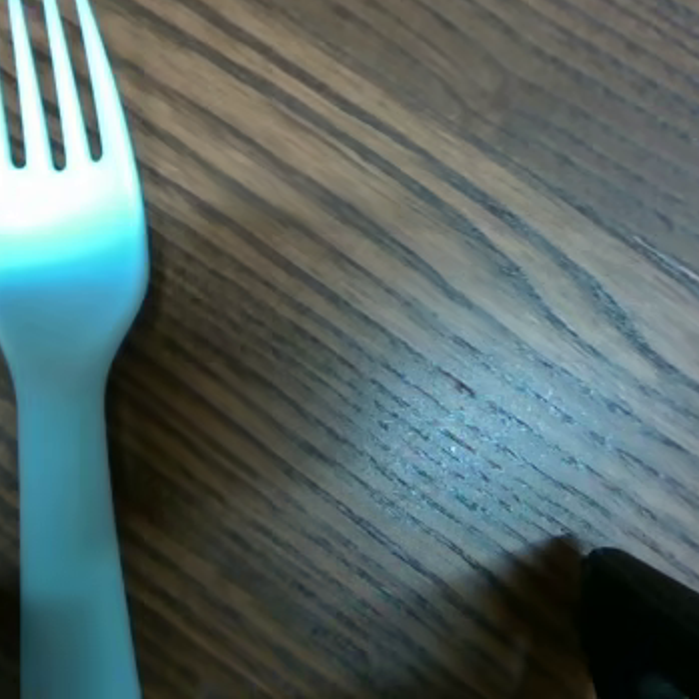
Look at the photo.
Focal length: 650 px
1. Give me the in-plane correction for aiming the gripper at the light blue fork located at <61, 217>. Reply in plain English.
About 3.1 cm to the left and 4.6 cm up.
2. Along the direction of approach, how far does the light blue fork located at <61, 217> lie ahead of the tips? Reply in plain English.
Around 2.5 cm forward.
